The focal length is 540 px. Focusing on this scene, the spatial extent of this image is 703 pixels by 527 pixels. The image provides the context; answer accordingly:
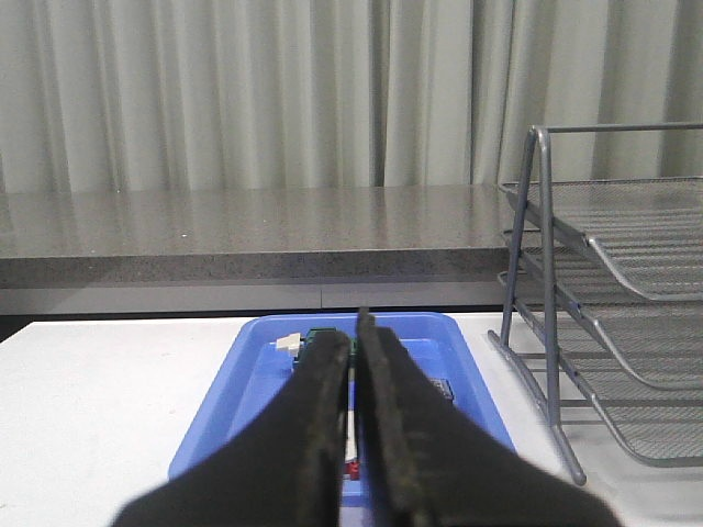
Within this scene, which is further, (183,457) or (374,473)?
(183,457)

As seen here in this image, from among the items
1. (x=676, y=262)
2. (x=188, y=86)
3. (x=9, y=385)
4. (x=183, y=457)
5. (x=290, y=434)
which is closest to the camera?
(x=290, y=434)

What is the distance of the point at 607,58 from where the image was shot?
1.21 m

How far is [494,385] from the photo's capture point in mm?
566

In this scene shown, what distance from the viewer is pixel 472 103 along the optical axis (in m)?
1.24

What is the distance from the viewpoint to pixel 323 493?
2.63 inches

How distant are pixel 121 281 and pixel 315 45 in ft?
2.31

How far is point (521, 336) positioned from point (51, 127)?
1.18 m

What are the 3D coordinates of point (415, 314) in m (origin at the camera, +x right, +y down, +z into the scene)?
(0.080, 0.095, 0.674)

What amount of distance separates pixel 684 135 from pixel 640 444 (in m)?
1.04

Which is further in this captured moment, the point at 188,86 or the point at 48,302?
the point at 188,86

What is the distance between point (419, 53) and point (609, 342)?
3.261ft

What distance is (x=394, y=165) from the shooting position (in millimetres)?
1278

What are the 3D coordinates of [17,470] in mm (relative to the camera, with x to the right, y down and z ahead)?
(-280, 194, 453)

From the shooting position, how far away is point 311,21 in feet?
3.87

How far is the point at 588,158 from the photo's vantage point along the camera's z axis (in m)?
1.25

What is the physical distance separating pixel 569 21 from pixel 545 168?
3.010ft

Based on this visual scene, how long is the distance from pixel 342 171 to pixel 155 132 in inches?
18.08

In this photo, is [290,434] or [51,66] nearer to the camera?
[290,434]

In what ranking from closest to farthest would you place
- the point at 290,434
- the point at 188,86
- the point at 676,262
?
the point at 290,434, the point at 676,262, the point at 188,86

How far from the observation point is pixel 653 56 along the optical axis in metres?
1.21

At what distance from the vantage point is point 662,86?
120.5 centimetres

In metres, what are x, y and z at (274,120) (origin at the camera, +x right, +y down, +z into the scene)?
(-0.184, -0.280, 1.273)
